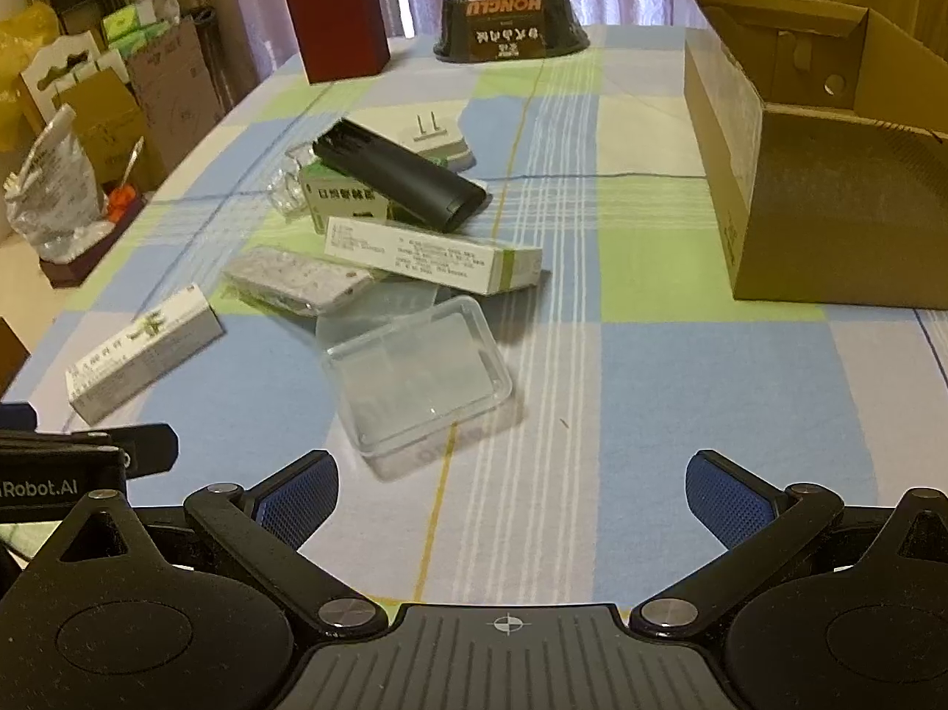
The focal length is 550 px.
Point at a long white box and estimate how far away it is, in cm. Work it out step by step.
Pixel: (432, 256)
Edges: (427, 281), (436, 234)
Size in pixels = sqrt((436 - 427)**2 + (281 - 234)**2) = 48 px
Real size ~ 2.7 cm
Distance from the camera = focal length * real size / size in pixels = 550 * 2.7 / 48 = 30.9 cm
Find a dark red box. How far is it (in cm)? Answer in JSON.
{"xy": [337, 24], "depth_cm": 61.8}
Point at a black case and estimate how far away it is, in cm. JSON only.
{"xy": [399, 175], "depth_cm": 34.9}
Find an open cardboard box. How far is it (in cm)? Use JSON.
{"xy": [855, 160], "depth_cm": 24.0}
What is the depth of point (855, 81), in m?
0.479
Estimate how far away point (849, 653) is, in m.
0.042
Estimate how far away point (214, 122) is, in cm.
135.9
